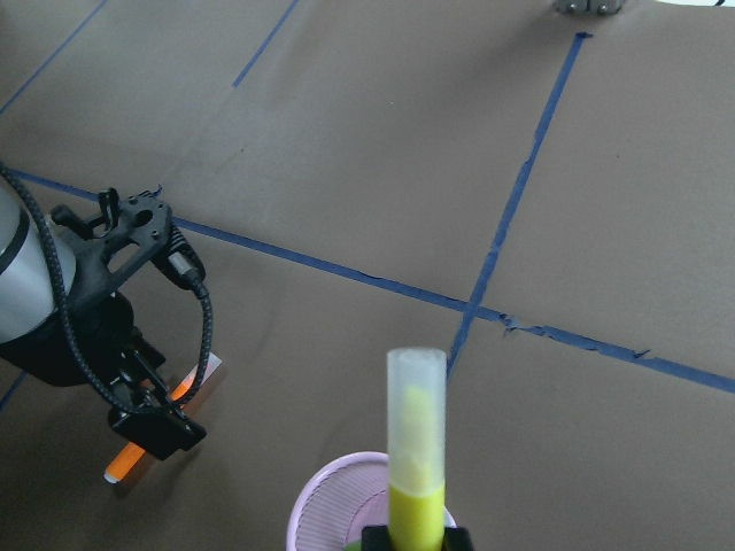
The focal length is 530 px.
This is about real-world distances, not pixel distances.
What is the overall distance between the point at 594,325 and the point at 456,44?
37.5 cm

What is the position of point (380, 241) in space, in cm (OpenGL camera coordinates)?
(1.1, 3.0, -50.3)

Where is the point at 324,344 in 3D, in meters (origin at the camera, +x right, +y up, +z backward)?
(-0.039, -0.062, -0.463)

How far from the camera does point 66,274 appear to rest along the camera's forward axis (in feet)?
1.021

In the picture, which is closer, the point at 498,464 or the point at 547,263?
the point at 498,464

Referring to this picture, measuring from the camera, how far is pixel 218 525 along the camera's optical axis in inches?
16.04

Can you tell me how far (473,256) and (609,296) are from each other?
0.374 ft

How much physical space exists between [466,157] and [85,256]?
1.156 feet

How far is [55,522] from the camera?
444 millimetres

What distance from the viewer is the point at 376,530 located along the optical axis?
0.152 metres

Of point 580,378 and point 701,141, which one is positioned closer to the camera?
point 580,378

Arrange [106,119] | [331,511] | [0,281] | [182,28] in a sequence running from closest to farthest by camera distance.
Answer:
[0,281] → [331,511] → [106,119] → [182,28]

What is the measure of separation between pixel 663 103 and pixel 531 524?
15.48 inches

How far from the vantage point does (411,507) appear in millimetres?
138

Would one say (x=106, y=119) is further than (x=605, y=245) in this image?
Yes

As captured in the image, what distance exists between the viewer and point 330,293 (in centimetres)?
48.9

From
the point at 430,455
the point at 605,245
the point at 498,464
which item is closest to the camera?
the point at 430,455

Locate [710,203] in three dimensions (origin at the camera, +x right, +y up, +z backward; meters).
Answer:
(0.280, 0.057, -0.434)

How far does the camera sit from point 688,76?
50.4 centimetres

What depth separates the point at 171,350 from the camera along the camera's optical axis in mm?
503

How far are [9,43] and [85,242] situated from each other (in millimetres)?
852

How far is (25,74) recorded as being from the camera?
0.857 m

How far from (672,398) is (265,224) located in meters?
0.393
